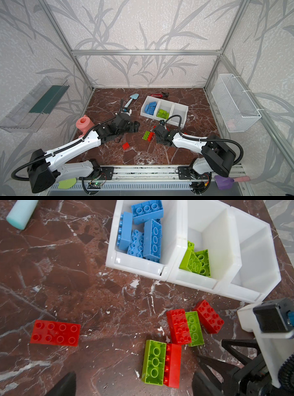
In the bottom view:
The green legos at <197, 263>: how far in front of the fingers, along the direction the hand points?
A) 242mm B) 508mm
Answer: A
Gripper-to-green legos at <197, 263> alignment offset, please.
A) right: 143mm; up: 18mm B) left: 143mm; up: 18mm
Answer: A
